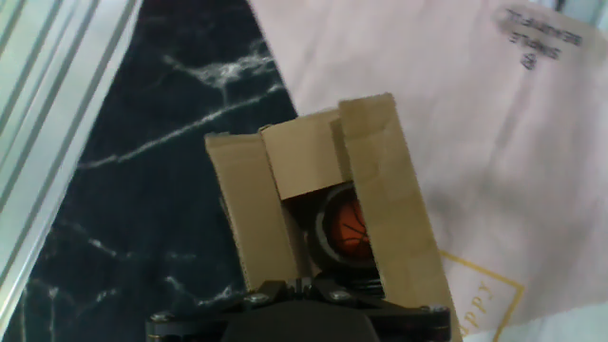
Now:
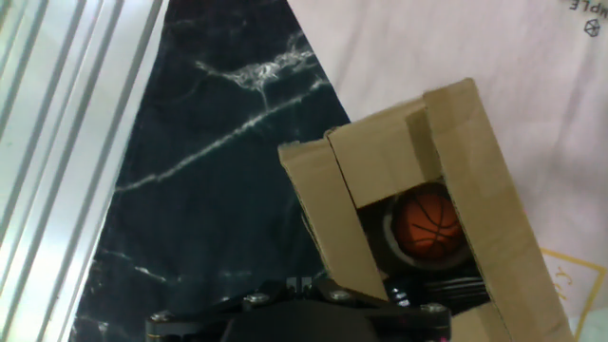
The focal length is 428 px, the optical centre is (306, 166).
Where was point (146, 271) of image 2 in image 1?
[99, 244]
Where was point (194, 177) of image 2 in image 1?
[152, 161]
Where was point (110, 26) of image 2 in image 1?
[89, 14]
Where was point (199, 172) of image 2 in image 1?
[158, 158]
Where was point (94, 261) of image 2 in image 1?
[52, 230]
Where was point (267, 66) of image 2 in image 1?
[230, 67]
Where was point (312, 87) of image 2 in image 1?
[269, 90]
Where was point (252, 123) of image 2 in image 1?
[211, 118]
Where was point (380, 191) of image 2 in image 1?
[302, 186]
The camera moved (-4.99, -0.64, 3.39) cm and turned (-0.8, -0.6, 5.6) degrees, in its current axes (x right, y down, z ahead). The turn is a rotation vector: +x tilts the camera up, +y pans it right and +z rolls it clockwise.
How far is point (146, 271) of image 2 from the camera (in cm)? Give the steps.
In image 1: (99, 244)
Lens distortion: small
Without the rotation = (99, 244) rotated by (0.8, 0.6, -5.6) degrees = (113, 257)
Disparity in x = 113 − 146 = -33 px
Pixels from centre = 113 − 306 = -193 px
Depth = (focal length × move right − pixels from centre × move ahead) / disparity = (428 × (-4.99) − (-193) × 3.39) / (-33) = (-2135.72 − (-654.27)) / (-33) = -1481.45 / (-33) = 44.9 cm
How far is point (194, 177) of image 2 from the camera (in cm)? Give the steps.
In image 1: (152, 161)
Lens distortion: small
Without the rotation = (152, 161) rotated by (0.8, 0.6, -5.6) degrees = (157, 170)
Disparity in x = 157 − 194 = -37 px
Pixels from centre = 157 − 306 = -149 px
Depth = (focal length × move right − pixels from centre × move ahead) / disparity = (428 × (-4.99) − (-149) × 3.39) / (-37) = (-2135.72 − (-505.11)) / (-37) = -1630.61 / (-37) = 44.1 cm
